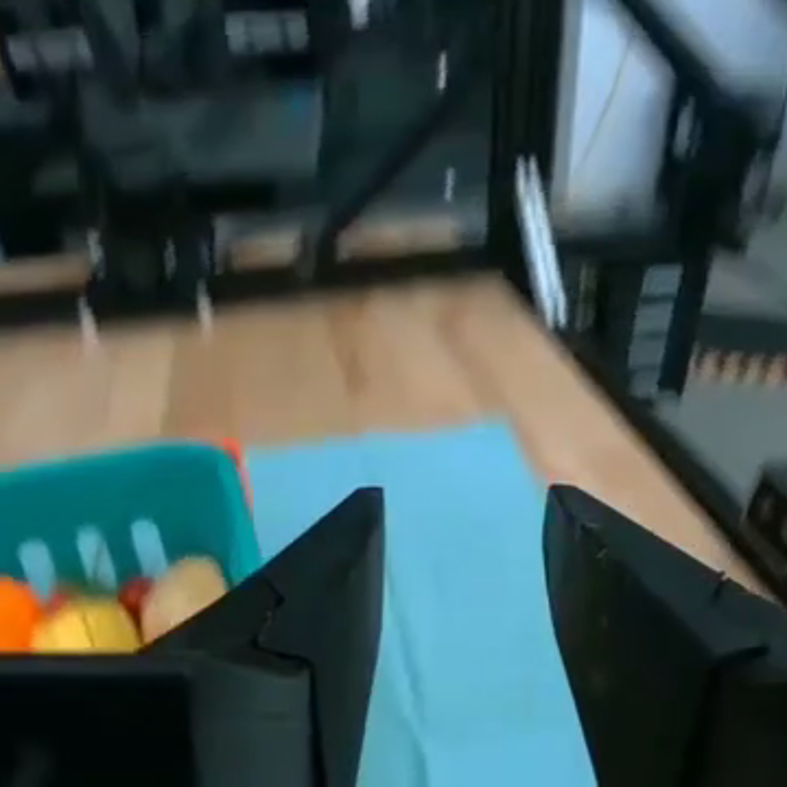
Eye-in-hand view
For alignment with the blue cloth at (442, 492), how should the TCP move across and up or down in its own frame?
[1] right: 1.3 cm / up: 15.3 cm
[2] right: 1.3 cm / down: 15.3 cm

[2] right: 1.3 cm / down: 15.3 cm

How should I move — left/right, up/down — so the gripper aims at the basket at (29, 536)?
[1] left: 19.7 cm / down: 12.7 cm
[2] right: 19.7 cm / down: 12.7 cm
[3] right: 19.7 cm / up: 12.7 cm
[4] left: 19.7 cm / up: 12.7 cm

[1] left: 19.7 cm / down: 12.7 cm

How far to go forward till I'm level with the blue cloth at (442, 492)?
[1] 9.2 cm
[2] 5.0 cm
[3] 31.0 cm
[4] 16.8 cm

[3] 31.0 cm

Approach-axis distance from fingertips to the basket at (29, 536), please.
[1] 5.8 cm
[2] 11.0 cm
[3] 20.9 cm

[3] 20.9 cm

